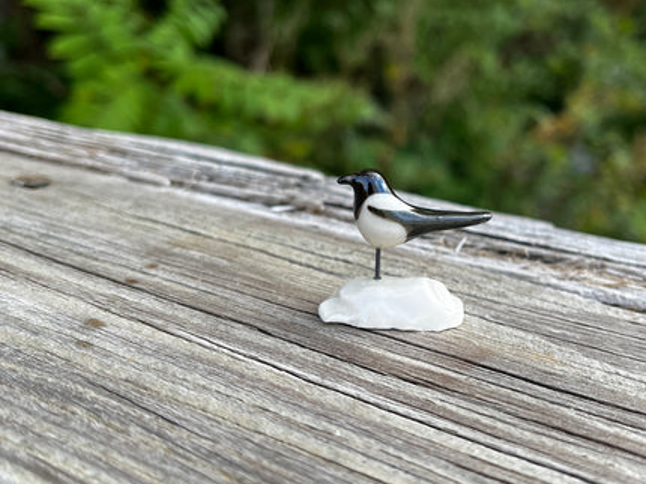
Estimate the actual length of the white base at pixel (394, 304).
1.3 in

How far is the white base at pixel (394, 304) from me, looking through this camera?
11.3 in

depth of the miniature magpie figurine at pixel (397, 214)
11.8 in

Give me a length estimate for the miniature magpie figurine at pixel (397, 214).
1.5 in

